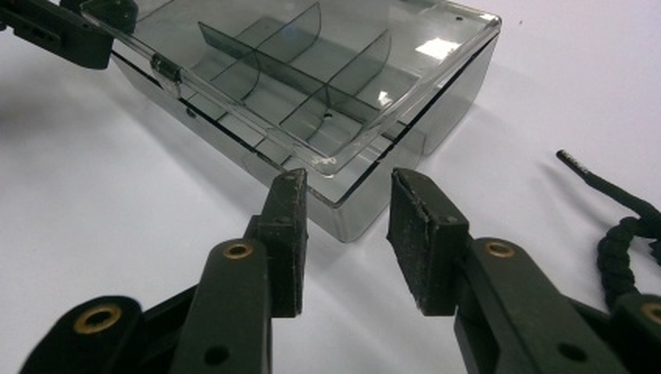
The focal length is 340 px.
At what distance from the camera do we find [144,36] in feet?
0.681

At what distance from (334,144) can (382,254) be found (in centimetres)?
6.7

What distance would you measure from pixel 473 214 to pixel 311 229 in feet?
0.248

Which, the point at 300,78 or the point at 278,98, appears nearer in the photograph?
the point at 300,78

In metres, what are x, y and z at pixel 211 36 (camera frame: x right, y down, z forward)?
(-0.080, -0.102, 0.229)

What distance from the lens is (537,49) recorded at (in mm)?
211

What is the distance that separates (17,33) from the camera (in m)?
0.165

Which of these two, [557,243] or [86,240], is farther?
[86,240]

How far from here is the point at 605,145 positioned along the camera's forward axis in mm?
166

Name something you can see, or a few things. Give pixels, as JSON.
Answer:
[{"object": "black braided cord", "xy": [622, 234]}]

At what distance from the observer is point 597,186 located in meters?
0.146

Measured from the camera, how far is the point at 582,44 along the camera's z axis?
208 mm

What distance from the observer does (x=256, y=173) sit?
0.172m

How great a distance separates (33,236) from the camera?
18.5 centimetres

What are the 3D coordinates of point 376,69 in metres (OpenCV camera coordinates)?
(0.029, -0.073, 0.209)

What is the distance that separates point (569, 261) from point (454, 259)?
0.096 metres

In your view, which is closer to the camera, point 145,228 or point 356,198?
point 356,198
